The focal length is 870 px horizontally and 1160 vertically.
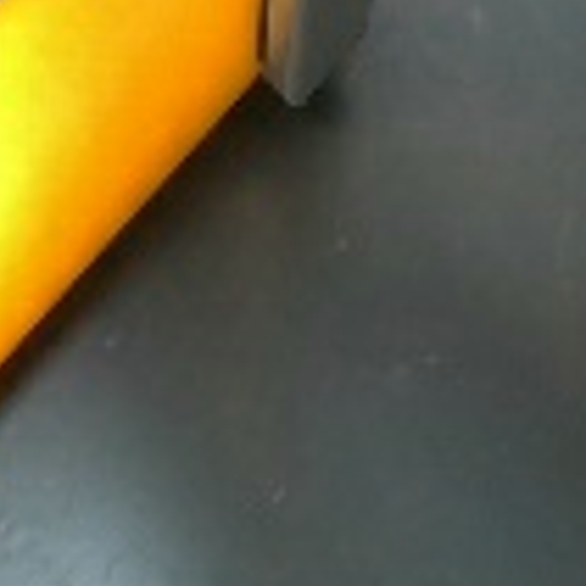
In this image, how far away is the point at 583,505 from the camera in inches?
5.18

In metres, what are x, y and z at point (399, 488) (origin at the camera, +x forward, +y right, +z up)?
(0.130, 0.014, -0.020)

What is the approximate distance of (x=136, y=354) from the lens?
0.13m

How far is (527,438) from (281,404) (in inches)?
1.39

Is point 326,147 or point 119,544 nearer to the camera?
point 119,544

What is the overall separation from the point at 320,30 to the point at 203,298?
0.04 meters

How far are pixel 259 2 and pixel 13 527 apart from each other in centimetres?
7.2

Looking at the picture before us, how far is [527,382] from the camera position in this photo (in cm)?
13.7

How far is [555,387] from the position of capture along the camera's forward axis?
0.14 meters

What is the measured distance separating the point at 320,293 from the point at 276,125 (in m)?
0.02

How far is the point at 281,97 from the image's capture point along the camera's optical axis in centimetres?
14.1

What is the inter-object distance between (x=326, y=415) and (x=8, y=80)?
0.06 metres

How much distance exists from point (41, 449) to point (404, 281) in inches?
2.29

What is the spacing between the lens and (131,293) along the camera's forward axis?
0.14 metres

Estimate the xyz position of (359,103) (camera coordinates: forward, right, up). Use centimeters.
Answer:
(15.0, 1.1, 2.4)

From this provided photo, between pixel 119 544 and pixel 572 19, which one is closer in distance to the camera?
pixel 119 544

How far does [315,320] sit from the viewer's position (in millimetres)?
136

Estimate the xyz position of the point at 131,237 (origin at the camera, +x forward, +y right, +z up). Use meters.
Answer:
(0.138, -0.026, 0.007)

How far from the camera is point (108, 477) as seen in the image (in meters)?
0.12

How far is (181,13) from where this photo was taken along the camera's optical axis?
0.426 ft
